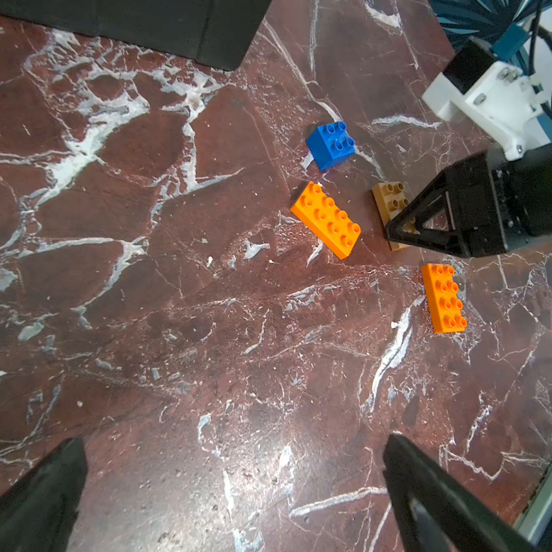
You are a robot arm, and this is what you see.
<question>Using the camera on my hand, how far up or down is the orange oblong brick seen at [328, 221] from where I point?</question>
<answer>5 millimetres up</answer>
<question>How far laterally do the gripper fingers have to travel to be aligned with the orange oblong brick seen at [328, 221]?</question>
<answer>83 millimetres to the right</answer>
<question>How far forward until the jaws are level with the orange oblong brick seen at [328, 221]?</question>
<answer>About 199 millimetres</answer>
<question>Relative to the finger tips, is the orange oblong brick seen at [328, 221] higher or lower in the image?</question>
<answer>Higher</answer>
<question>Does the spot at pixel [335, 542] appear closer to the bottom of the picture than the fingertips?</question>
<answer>Yes</answer>
